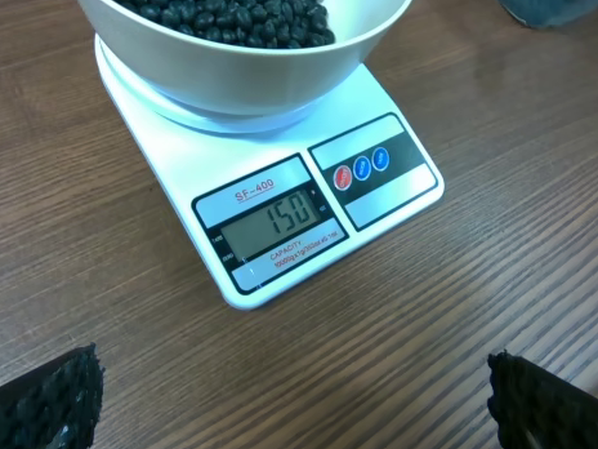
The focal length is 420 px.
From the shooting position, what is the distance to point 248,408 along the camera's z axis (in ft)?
0.664

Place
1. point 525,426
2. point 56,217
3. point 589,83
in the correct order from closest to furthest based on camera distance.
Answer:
1. point 525,426
2. point 56,217
3. point 589,83

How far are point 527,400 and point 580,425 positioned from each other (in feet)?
0.052

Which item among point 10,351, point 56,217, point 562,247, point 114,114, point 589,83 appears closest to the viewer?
point 10,351

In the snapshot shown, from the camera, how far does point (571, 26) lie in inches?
15.14

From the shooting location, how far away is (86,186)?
0.228 m

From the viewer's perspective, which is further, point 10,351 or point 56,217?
point 56,217

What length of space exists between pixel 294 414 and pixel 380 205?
0.398ft

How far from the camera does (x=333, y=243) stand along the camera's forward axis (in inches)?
8.94

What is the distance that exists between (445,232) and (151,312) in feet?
0.592

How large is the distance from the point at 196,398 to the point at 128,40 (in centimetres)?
16.0

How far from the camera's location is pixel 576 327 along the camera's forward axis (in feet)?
0.850

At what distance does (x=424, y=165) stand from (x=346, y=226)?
0.226 feet

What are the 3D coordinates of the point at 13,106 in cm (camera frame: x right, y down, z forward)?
(-16.2, -6.7, 23.7)

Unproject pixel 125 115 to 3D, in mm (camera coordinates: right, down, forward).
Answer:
(-94, -59, 228)

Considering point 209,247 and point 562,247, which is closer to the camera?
point 209,247

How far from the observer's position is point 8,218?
213 millimetres

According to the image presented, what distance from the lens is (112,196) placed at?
0.229 m

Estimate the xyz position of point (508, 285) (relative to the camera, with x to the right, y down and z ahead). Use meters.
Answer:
(0.132, 0.039, 0.260)

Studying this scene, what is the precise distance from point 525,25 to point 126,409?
0.425 meters

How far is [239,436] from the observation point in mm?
197

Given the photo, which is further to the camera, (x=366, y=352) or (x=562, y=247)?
(x=562, y=247)

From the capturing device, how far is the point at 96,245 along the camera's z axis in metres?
0.217
